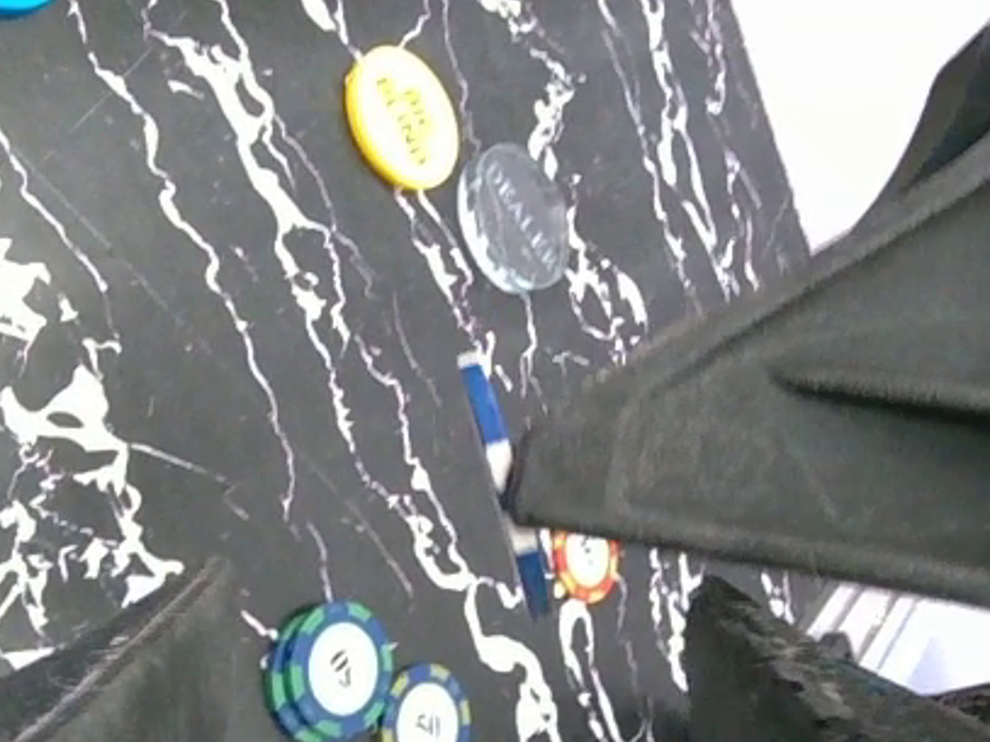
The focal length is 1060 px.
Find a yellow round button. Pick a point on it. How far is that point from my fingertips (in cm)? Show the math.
Where the fingertips would meet: at (453, 598), depth ≈ 14.9 cm
Yellow round button: at (400, 108), depth ≈ 36.9 cm
Forward = object depth - fingertip depth = 36.9 - 14.9 = 22.0 cm
Right of the fingertips ≈ -2.2 cm
Down from the fingertips ≈ -14.5 cm
Straight-line distance = √(forward² + right² + down²) = √(22.0² + (-2.2)² + (-14.5)²) = 26.4 cm
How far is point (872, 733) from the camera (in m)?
0.088
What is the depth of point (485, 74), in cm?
41.9
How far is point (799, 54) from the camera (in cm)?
64.0
